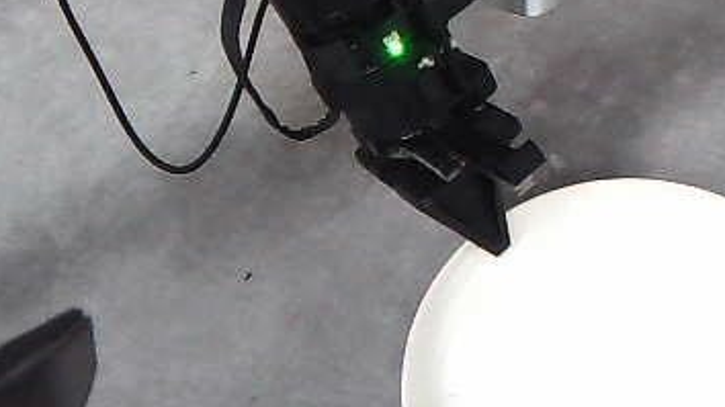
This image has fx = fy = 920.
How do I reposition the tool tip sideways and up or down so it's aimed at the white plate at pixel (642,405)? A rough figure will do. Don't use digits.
right four inches, then down eight inches
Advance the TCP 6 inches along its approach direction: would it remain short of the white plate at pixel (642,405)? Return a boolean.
true
